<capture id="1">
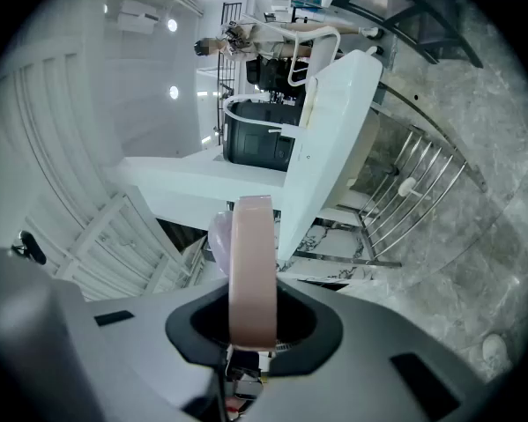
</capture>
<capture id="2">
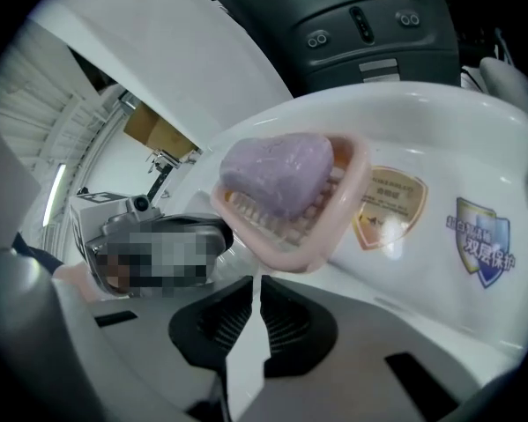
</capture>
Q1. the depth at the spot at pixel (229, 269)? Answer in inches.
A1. 7.2 inches

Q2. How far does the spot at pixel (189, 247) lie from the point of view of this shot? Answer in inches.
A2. 3.0 inches

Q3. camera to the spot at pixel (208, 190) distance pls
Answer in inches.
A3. 8.0 inches

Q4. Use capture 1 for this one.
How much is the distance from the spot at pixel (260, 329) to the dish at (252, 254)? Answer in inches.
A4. 1.9 inches

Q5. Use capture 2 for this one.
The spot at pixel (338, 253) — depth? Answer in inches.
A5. 2.5 inches

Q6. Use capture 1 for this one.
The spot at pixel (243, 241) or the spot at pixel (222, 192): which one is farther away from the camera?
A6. the spot at pixel (222, 192)

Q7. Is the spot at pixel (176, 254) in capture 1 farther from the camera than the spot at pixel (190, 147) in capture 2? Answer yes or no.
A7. yes

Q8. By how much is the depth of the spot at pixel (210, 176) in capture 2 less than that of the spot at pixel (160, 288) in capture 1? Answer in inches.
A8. 91.9 inches

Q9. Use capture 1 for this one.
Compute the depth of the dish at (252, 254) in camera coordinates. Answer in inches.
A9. 3.3 inches

